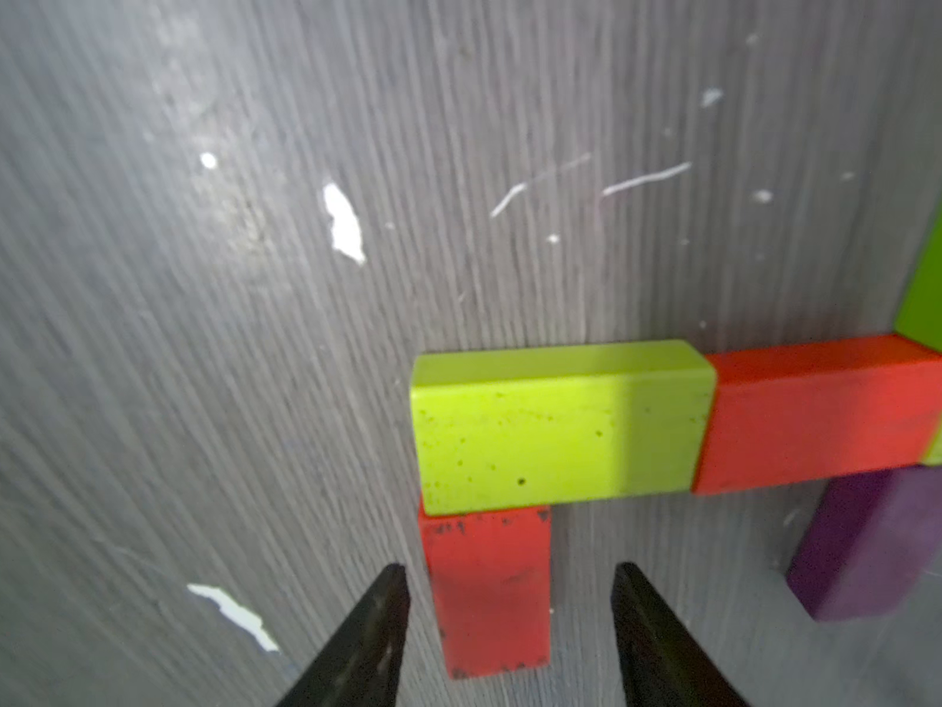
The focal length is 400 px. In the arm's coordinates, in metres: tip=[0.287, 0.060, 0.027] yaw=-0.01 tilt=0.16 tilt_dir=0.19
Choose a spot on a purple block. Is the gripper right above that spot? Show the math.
Purple block: at (885, 519)
Spot straight below the gripper: (522, 582)
Gap right in the picture ~ 0.094 m
Gap up in the picture ~ 0.009 m
Picture right, in the arm's axes = (cos(yaw), sin(yaw)) = (cos(-0.01), sin(-0.01)) = (1.000, -0.010)
Picture up, in the arm's axes = (-sin(yaw), cos(yaw)) = (0.010, 1.000)
Move = gap right * picture right + gap up * picture up = 0.094 * (1.000, -0.010) + 0.009 * (0.010, 1.000) = (0.094, 0.008) m
Goal = tip + move = (0.287, 0.060) + (0.094, 0.008) = (0.381, 0.068) m
Distance to move = sqrt(0.094**2 + 0.008**2) = 0.094 m
Lined up (within 0.02 m)? 0.094 >= 0.02, so no
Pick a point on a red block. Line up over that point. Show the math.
Red block: at (830, 408)
Spot straight below the gripper: (522, 582)
Gap right in the picture ~ 0.065 m
Gap up in the picture ~ 0.043 m
Picture right, in the arm's axes = (cos(yaw), sin(yaw)) = (cos(-0.01), sin(-0.01)) = (1.000, -0.010)
Picture up, in the arm's axes = (-sin(yaw), cos(yaw)) = (0.010, 1.000)
Move = gap right * picture right + gap up * picture up = 0.065 * (1.000, -0.010) + 0.043 * (0.010, 1.000) = (0.065, 0.042) m
Goal = tip + move = (0.287, 0.060) + (0.065, 0.042) = (0.352, 0.102) m
Distance to move = sqrt(0.065**2 + 0.042**2) = 0.077 m
Lined up before the move (within 0.02 m)? 0.077 >= 0.02, so no
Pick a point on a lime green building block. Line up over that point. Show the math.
Lime green building block: at (559, 423)
Spot straight below the gripper: (522, 582)
Gap right in the picture ~ 0.007 m
Gap up in the picture ~ 0.042 m
Picture right, in the arm's axes = (cos(yaw), sin(yaw)) = (cos(-0.01), sin(-0.01)) = (1.000, -0.010)
Picture up, in the arm's axes = (-sin(yaw), cos(yaw)) = (0.010, 1.000)
Move = gap right * picture right + gap up * picture up = 0.007 * (1.000, -0.010) + 0.042 * (0.010, 1.000) = (0.007, 0.042) m
Goal = tip + move = (0.287, 0.060) + (0.007, 0.042) = (0.294, 0.102) m
Distance to move = sqrt(0.007**2 + 0.042**2) = 0.043 m
Lined up before the move (within 0.02 m)? 0.043 >= 0.02, so no
